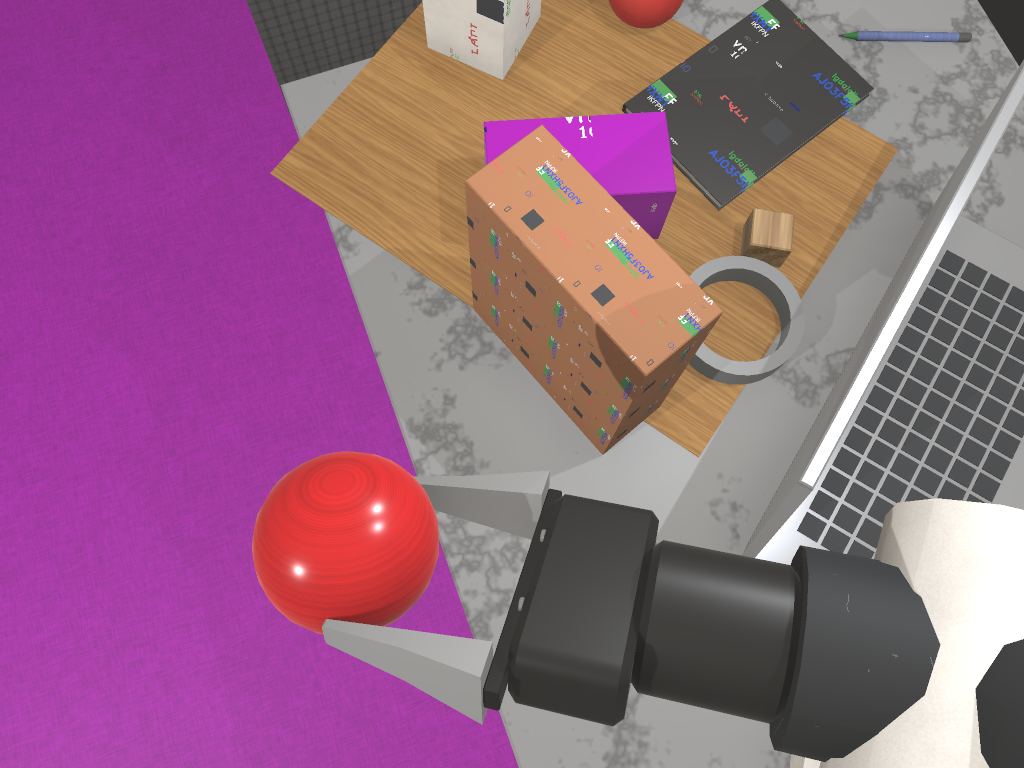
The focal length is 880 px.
Q: In terms of distance to the camera, which is greater: the block near x=768, y=236 or the box near x=579, y=289?
A: The block, I'd say.
Q: Does the camera see the point at x=1002, y=576 from a shorter distance than the pen near x=909, y=36?
A: yes
Q: What distance separates the point at x=19, y=752 from the camera?
A: I'd estimate 1.181 metres.
Q: How far does the camera sit from the point at x=495, y=607?
A: It's 0.625 metres away.
